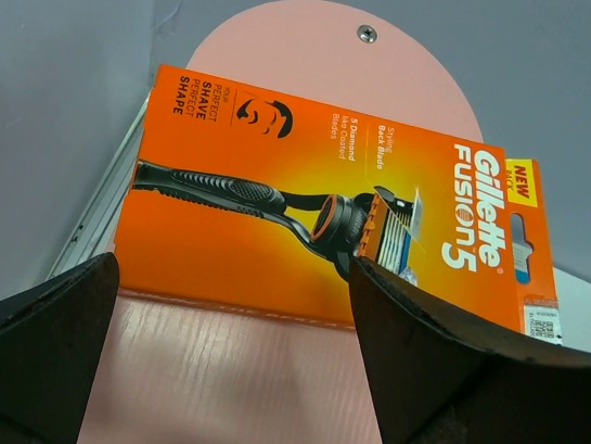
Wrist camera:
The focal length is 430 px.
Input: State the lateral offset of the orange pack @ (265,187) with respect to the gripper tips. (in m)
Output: Right 0.011 meters.
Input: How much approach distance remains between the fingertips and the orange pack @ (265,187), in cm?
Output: About 3.6 centimeters.
